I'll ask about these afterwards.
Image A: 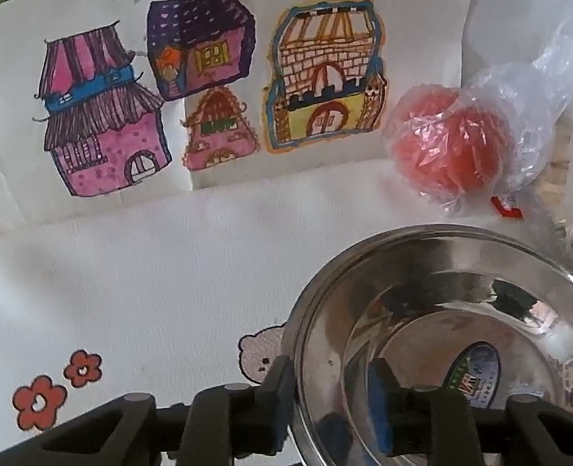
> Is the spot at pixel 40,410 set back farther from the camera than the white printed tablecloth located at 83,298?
No
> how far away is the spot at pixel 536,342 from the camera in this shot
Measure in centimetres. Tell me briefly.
Looks like 20.2 cm.
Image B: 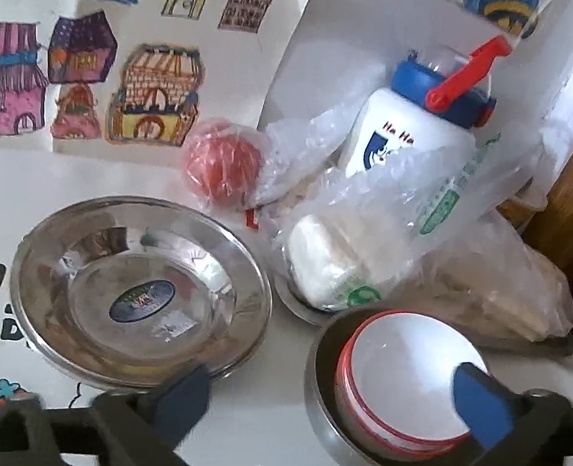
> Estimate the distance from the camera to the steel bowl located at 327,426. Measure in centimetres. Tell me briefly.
Roughly 21.0 cm.
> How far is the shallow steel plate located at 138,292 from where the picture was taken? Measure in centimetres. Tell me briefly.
About 29.4 cm.
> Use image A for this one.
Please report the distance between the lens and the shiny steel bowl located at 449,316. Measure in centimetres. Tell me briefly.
Roughly 21.7 cm.
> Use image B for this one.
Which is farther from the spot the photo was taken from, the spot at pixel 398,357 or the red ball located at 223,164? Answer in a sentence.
The red ball located at 223,164 is further.
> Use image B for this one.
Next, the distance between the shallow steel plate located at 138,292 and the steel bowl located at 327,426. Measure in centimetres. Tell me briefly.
roughly 15.7 cm
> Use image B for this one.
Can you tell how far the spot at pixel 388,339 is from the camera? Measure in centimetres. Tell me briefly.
27.2 cm or so.
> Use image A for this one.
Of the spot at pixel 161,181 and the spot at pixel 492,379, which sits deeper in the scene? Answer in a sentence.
The spot at pixel 161,181 is farther.
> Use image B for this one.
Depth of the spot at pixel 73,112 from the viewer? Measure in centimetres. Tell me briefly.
Approximately 38.4 cm.
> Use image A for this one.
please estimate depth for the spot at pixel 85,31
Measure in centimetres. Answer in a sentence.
The depth is 21.9 cm.
